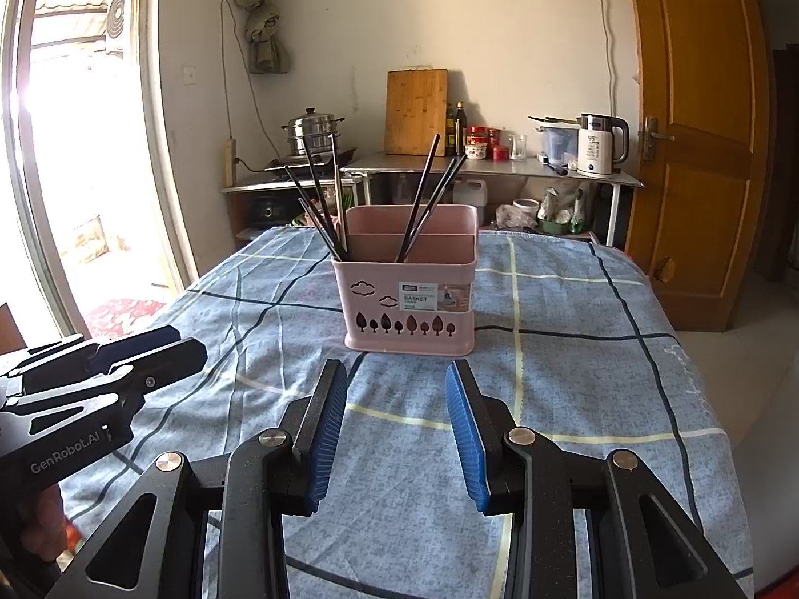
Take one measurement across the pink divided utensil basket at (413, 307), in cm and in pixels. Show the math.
Physical span: about 14.0 cm
Edge pixels: (337, 280), (473, 280)
Span in pixels = 473 - 337 = 136 px
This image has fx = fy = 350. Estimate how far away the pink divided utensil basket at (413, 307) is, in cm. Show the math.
Depth = focal length * physical span / span in pixels = 350 * 14.0 / 136 = 36.0 cm
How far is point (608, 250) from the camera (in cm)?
57.5
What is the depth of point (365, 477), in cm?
25.0
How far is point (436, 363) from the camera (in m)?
0.366
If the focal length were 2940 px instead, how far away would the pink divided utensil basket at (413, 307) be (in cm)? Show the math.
Depth = focal length * physical span / span in pixels = 2940 * 14.0 / 136 = 302.6 cm
